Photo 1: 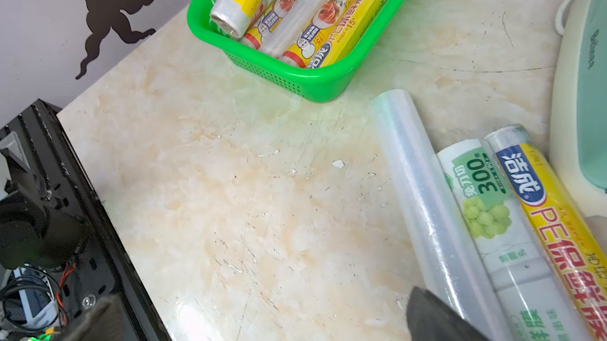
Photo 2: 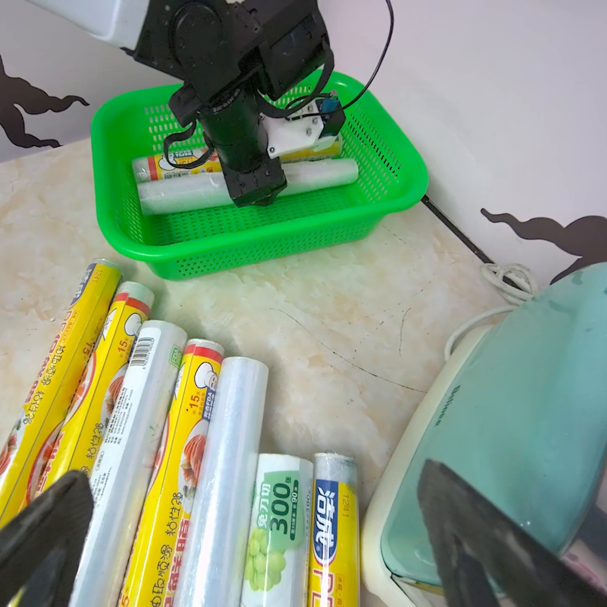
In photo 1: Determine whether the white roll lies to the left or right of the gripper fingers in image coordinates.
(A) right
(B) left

A

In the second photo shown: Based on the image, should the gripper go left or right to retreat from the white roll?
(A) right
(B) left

A

